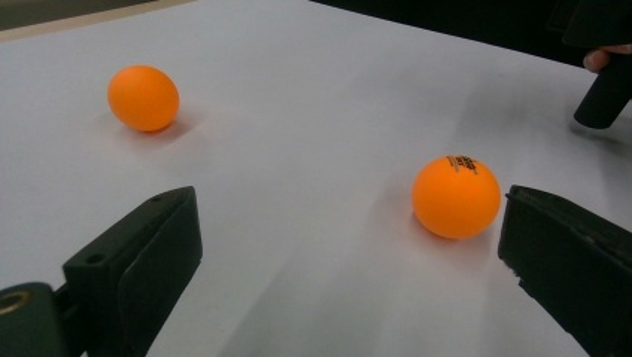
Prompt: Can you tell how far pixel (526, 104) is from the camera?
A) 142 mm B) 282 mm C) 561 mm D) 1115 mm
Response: B

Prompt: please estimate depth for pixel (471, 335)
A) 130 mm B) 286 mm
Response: A

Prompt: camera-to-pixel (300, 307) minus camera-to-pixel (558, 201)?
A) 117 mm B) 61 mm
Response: B

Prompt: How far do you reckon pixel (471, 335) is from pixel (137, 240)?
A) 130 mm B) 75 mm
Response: A

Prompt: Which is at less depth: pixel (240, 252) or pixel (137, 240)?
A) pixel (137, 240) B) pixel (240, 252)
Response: A

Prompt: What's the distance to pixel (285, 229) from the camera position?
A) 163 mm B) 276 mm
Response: A

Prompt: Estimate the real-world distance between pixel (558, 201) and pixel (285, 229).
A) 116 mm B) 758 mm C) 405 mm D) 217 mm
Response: A

